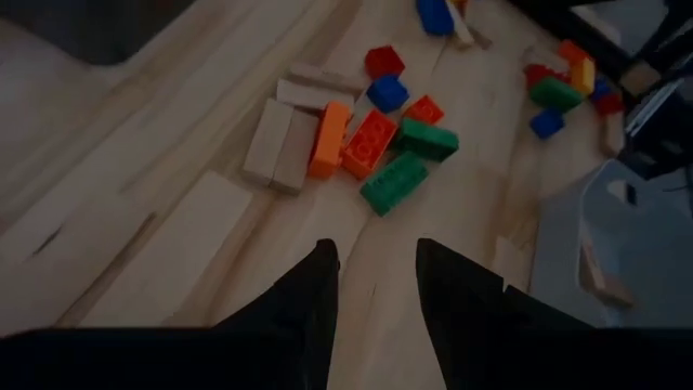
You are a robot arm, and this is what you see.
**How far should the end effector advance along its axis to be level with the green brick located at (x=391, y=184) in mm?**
About 209 mm.

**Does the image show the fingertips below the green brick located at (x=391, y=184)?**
Yes.

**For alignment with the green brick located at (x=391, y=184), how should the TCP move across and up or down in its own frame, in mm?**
Right 28 mm / down 42 mm.

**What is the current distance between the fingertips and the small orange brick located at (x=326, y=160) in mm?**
About 189 mm.

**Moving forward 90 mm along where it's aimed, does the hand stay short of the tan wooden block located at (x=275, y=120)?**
Yes.

